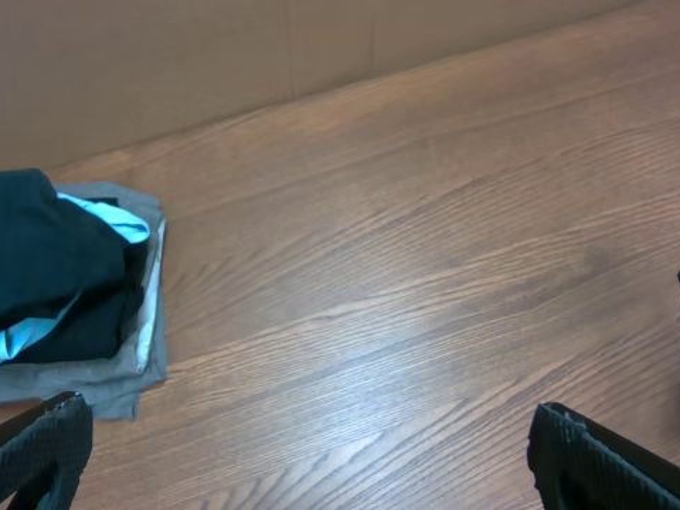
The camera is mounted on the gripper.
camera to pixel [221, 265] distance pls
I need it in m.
It's roughly 0.630 metres from the lens.

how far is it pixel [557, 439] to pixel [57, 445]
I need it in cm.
About 9.3 centimetres, straight-line.

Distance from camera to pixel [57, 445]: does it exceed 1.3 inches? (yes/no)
Yes

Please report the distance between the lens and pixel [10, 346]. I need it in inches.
Depth: 16.8 inches.

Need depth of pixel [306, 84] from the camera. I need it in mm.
Maybe 771 millimetres.

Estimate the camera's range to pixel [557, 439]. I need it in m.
About 0.088 metres.

